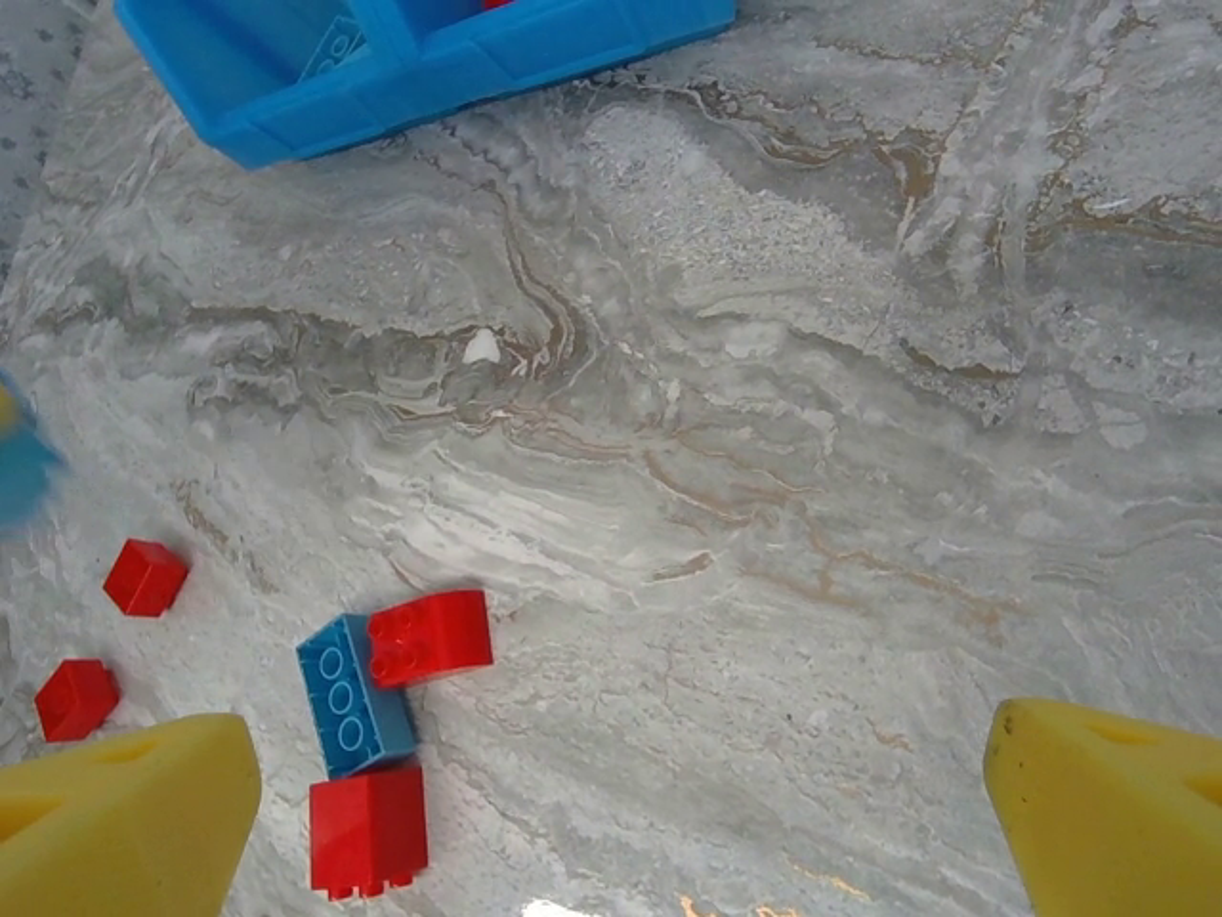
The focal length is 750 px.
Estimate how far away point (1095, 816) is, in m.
0.074
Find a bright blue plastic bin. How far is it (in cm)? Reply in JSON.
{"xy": [308, 86], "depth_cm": 37.6}
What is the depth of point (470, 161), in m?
0.391
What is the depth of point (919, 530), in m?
0.245
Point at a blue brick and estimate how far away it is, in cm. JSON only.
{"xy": [363, 725], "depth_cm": 30.4}
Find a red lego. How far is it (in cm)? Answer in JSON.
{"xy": [434, 635], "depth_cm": 30.2}
